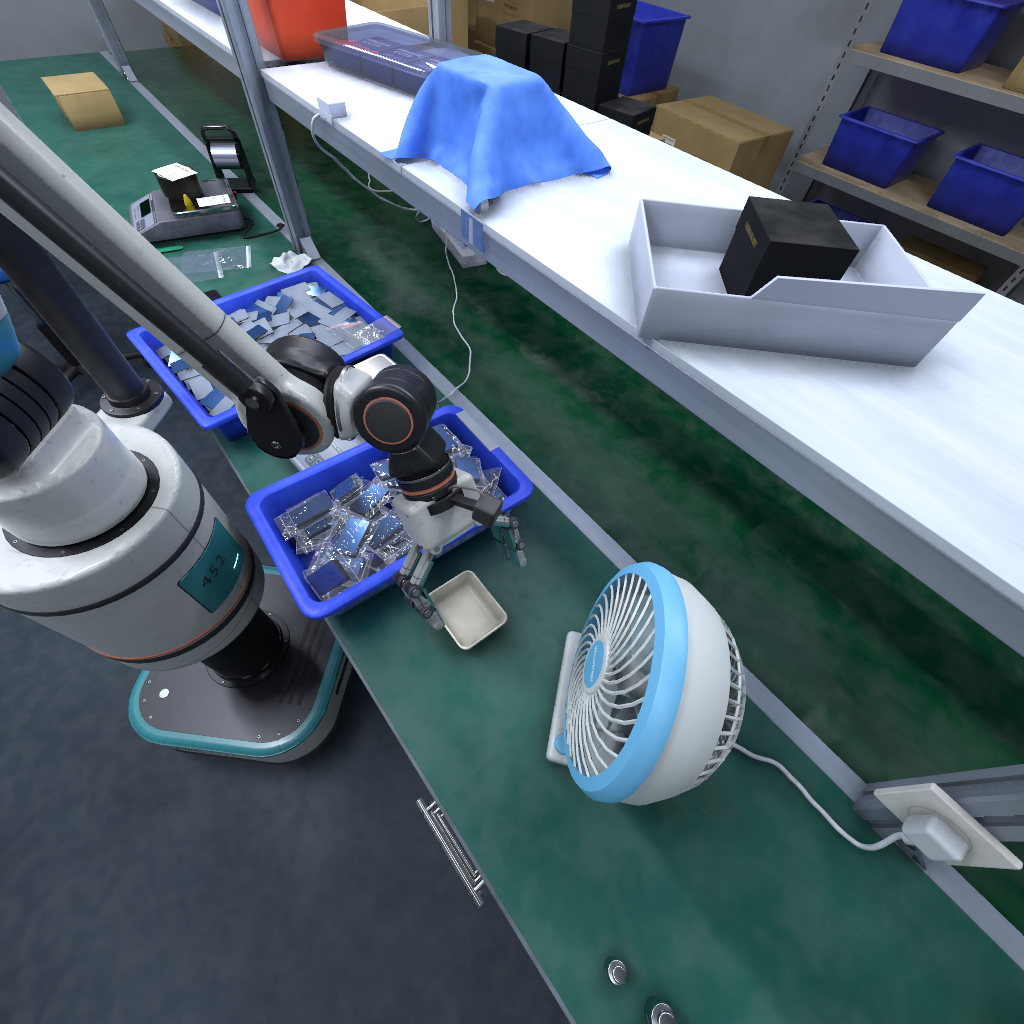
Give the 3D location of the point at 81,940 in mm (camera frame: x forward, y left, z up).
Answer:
(1006, 925, -921)

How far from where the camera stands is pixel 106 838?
1.106 metres

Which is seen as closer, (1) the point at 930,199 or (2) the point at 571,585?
(2) the point at 571,585

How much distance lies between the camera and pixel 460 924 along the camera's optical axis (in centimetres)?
105.9

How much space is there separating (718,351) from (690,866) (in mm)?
576

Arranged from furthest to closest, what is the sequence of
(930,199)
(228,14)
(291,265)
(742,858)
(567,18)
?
(567,18) → (930,199) → (291,265) → (228,14) → (742,858)

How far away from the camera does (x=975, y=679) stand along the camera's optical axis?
686 millimetres

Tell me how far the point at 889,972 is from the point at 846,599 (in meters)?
0.450

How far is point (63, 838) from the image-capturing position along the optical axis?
110.1 centimetres

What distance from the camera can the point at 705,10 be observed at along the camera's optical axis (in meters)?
2.807

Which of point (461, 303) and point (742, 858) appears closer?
point (742, 858)

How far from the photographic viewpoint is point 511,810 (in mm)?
554

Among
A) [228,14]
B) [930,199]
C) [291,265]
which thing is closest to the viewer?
[228,14]

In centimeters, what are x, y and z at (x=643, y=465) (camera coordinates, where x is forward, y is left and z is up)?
(88.1, -24.8, 8.8)

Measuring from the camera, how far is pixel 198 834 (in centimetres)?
112.1

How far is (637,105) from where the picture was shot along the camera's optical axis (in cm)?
104.3

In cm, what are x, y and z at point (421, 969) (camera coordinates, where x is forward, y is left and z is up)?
(101.3, 19.6, -99.0)

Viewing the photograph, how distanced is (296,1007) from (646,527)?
47.99 inches

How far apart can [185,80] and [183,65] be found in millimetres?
207

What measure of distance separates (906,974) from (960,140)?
340.3 cm

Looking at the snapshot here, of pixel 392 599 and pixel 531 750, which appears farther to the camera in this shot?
pixel 392 599

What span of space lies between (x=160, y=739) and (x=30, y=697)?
549mm

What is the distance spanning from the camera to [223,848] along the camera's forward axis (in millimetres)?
1109
